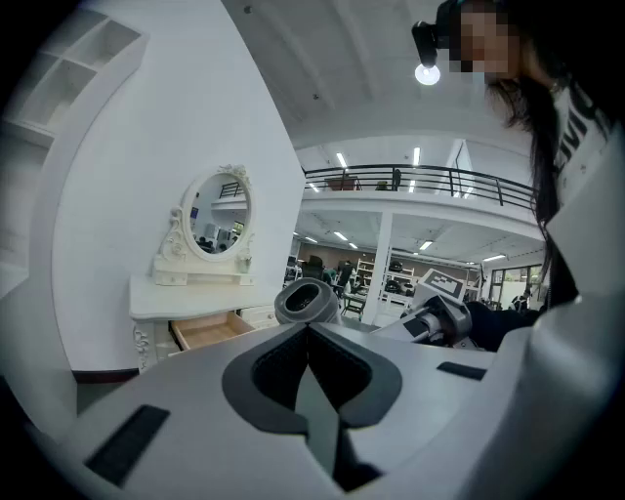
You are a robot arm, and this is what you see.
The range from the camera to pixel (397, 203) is 2.78 m.
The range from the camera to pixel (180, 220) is 0.67 m.
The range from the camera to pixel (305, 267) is 2.30 m.
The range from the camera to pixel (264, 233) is 1.28 m.
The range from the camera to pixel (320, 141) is 4.14 m.
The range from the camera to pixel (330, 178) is 3.93 m.
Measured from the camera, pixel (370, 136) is 3.53 m away.
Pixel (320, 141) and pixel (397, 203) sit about 3.27 m from each other.
